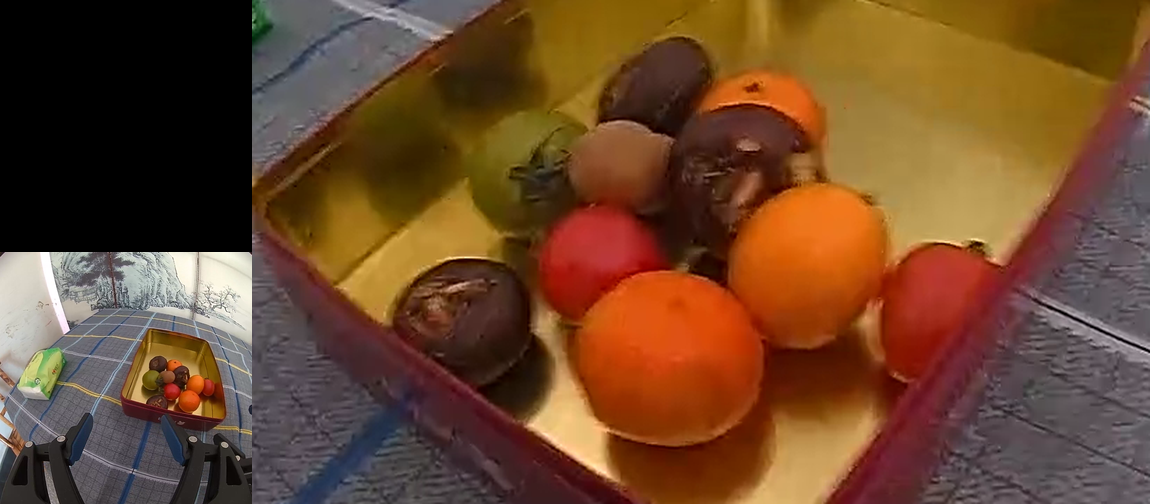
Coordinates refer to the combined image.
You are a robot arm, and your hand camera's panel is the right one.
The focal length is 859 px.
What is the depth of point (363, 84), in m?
0.30
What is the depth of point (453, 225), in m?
0.25
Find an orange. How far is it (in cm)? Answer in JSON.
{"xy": [669, 356], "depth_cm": 17.6}
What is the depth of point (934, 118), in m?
0.28
